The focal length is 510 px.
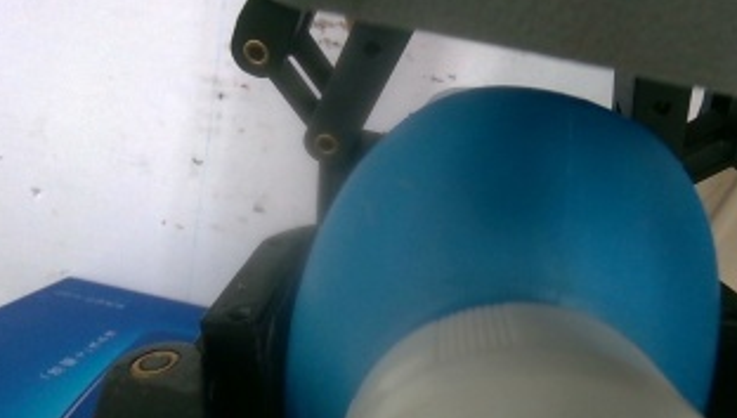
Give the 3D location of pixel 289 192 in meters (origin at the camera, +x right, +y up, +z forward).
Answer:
(-0.052, 0.011, 0.346)

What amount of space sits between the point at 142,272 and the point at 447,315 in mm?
348

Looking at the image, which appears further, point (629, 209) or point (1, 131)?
point (1, 131)

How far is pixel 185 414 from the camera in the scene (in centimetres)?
6.4

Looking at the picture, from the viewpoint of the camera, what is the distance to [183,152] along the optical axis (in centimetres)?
35.0

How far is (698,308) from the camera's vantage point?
6.9cm

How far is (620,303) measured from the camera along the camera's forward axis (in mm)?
64

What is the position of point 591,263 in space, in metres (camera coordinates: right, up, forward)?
(0.029, -0.007, 0.065)

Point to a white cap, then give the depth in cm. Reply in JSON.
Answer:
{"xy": [523, 416], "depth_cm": 4.6}

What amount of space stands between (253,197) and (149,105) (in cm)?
8.8

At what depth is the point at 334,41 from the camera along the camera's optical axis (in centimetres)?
32.4

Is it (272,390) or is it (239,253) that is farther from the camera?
(239,253)

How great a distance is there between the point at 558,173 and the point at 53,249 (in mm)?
393

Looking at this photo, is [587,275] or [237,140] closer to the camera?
[587,275]

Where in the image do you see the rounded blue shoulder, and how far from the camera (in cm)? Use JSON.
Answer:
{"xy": [511, 218], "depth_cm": 6.7}

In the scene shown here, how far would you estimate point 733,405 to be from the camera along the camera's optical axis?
74 mm

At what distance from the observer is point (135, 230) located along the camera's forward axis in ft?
1.194

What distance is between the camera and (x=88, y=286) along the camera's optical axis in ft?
1.211

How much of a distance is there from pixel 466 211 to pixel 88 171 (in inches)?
13.98
